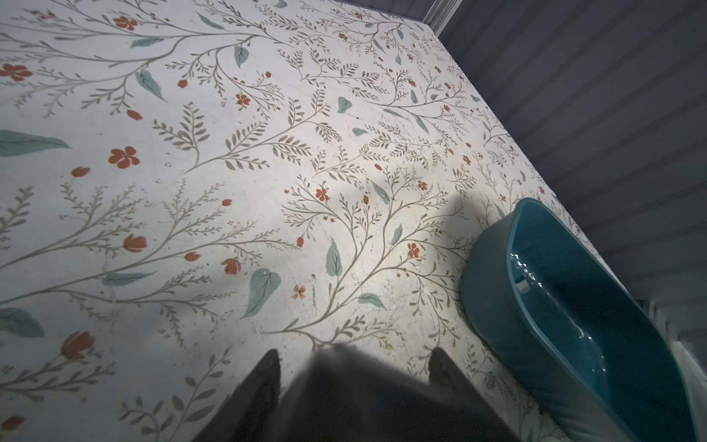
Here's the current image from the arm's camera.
Q1. Could you work out the distance between the spot at pixel (449, 244) and the spot at pixel (265, 105) (centimeters)? A rough figure will do. Format: JSON
A1. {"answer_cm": 24}

Q2. The spot at pixel (587, 84) and the spot at pixel (468, 69): which is further from the camera? Format: JSON
A2. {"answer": "spot at pixel (468, 69)"}

Q3. Which sits in front relative to the camera, the spot at pixel (449, 244) or the spot at pixel (449, 320)? Format: JSON
A3. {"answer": "spot at pixel (449, 320)"}

